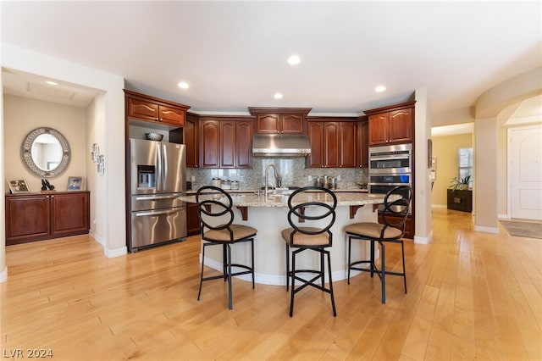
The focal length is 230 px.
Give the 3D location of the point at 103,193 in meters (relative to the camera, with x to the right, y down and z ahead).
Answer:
(-2.55, 0.20, 3.51)

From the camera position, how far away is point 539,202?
570 cm

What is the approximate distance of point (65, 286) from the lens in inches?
95.7

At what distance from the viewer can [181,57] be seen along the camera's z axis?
2.81 metres

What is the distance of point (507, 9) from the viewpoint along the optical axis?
2037 mm

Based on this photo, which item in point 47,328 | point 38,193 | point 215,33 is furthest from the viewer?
point 38,193

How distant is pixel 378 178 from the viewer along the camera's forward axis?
455cm

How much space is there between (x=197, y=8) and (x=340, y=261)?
2.84 meters

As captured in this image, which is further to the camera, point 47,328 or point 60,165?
point 60,165

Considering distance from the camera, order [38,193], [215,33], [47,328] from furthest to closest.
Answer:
1. [38,193]
2. [215,33]
3. [47,328]

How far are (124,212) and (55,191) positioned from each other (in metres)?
2.06

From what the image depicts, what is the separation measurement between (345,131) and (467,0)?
3362 mm

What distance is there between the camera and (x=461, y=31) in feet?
7.64

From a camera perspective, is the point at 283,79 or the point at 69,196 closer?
the point at 283,79

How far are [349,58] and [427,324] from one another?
2848mm

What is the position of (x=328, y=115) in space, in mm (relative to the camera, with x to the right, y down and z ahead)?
(1335, -1513, 5367)

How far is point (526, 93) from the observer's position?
3.40 m

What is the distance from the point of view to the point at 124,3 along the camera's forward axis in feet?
6.34

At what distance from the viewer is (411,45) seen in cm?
256

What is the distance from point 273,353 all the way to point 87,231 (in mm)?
4761

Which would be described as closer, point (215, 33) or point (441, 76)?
point (215, 33)

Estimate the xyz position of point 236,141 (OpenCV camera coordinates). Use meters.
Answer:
(-0.76, -0.87, 5.09)

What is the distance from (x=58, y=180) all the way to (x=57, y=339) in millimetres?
4014
